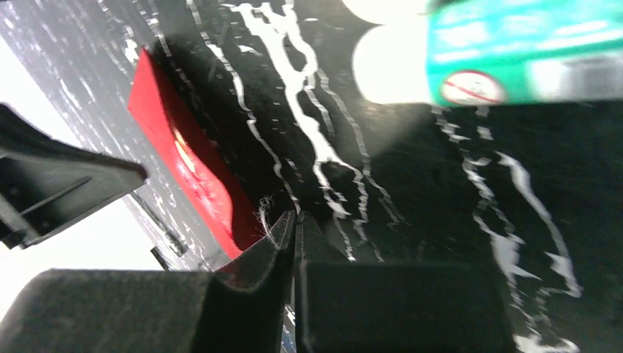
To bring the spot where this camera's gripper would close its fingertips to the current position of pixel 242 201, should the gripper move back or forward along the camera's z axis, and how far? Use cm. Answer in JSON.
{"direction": "forward", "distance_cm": 4.2}

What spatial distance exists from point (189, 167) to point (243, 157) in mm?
73

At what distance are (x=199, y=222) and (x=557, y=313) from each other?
291 mm

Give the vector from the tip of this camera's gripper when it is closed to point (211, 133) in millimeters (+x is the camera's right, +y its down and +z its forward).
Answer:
(-49, -44, 32)

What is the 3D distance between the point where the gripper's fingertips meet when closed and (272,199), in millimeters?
31

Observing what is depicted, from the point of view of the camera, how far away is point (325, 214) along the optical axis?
0.147 m

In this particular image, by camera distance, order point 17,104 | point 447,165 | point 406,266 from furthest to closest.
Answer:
1. point 17,104
2. point 447,165
3. point 406,266

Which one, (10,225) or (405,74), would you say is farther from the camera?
(10,225)

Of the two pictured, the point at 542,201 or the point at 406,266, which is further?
the point at 542,201

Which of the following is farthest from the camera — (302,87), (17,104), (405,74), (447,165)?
(17,104)

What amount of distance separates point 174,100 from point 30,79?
65.6 centimetres

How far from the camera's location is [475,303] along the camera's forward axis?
3.1cm

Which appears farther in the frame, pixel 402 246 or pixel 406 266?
pixel 402 246

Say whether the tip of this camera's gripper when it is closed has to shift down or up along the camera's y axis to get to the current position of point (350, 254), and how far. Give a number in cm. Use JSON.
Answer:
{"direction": "down", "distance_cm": 1.8}

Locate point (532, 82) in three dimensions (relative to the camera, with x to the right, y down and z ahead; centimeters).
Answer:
(3.4, -1.5, 4.9)

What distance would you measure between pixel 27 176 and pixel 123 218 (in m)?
0.583

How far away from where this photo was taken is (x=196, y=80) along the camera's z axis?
0.526ft

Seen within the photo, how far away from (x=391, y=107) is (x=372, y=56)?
0.025m

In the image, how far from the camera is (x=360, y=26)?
0.083 meters

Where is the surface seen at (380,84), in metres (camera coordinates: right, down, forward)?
(0.015, -0.021, 0.069)

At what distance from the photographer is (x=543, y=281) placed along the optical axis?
0.088 m

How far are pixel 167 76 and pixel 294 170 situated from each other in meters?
0.099

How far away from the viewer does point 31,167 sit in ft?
0.731

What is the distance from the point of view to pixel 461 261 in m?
0.105

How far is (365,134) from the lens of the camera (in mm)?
103

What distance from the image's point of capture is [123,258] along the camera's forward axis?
753 mm

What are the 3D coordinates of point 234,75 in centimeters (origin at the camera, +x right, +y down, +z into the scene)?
(-3.3, -4.4, 13.5)
